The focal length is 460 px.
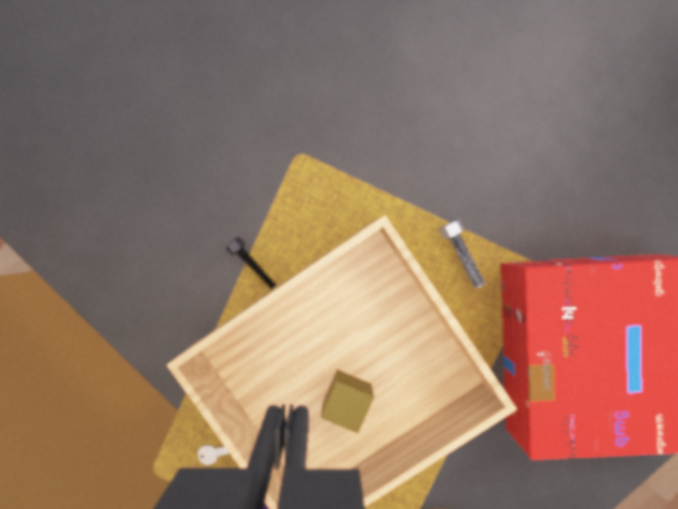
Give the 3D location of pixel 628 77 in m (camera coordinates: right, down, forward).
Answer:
(0.275, -0.168, 0.441)

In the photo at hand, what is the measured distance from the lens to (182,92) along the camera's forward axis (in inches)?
17.39

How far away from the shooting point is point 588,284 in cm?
38.8

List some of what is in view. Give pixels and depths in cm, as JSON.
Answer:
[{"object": "box", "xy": [606, 355], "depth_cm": 39.1}, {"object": "key", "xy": [210, 453], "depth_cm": 45.6}, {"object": "bolt", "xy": [246, 258], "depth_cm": 43.7}, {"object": "bin", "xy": [360, 341], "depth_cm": 45.0}, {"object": "cube", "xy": [347, 401], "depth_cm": 41.5}]

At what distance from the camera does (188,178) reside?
0.446 meters

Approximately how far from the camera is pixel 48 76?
441mm

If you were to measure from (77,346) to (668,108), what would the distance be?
112.0 centimetres

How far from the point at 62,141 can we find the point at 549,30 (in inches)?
18.97

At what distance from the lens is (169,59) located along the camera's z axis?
44.0cm

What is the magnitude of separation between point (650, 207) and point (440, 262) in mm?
209

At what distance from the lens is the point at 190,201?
447 mm

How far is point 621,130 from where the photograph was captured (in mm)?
443

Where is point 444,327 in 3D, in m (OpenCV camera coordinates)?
(0.104, 0.072, 0.450)

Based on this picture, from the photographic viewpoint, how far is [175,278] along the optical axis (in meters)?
0.452

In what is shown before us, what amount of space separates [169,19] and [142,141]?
118 millimetres
